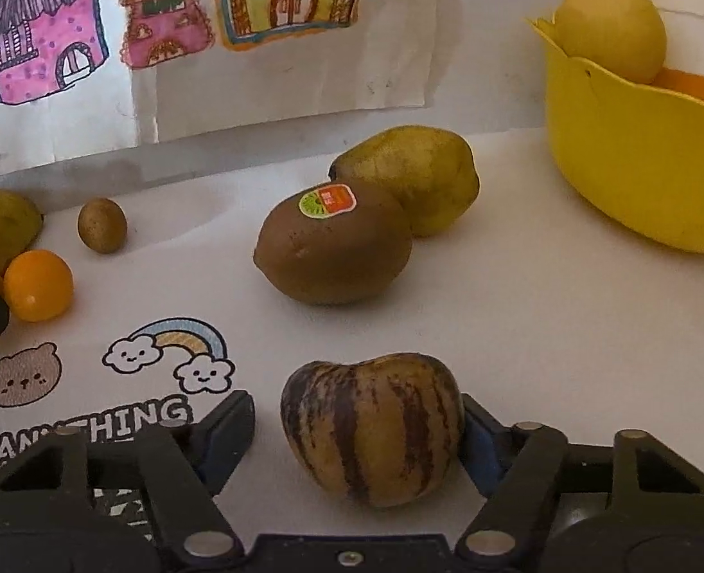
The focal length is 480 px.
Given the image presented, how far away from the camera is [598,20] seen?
17.3 centimetres

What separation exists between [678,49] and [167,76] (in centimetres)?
26.7

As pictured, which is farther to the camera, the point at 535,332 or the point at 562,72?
the point at 562,72

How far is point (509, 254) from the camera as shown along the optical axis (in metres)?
0.23

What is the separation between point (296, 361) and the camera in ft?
0.60

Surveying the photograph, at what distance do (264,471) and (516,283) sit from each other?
141mm

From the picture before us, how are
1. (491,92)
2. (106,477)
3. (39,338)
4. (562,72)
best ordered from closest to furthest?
(106,477)
(39,338)
(562,72)
(491,92)

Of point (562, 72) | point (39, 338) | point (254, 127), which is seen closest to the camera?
point (39, 338)

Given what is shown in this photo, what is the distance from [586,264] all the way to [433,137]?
0.10 metres

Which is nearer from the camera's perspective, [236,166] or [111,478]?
[111,478]

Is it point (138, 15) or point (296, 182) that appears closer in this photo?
point (138, 15)

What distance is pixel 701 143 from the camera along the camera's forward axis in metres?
0.17

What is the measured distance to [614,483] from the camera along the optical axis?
0.07 meters

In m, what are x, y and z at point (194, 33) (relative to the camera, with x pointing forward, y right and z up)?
(0.218, -0.082, 0.132)

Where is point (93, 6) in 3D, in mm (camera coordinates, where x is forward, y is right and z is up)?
(188, -131, 143)

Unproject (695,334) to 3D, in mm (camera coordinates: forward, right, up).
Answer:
(193, 170, -23)

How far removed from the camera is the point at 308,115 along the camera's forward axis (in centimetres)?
27.9

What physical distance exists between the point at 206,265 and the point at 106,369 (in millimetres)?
71

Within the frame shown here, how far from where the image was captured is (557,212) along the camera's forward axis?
0.26 metres

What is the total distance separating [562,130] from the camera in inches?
10.01

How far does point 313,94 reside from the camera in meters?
0.27

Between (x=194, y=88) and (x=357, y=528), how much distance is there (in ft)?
0.75

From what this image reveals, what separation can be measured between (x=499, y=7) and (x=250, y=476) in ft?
1.02
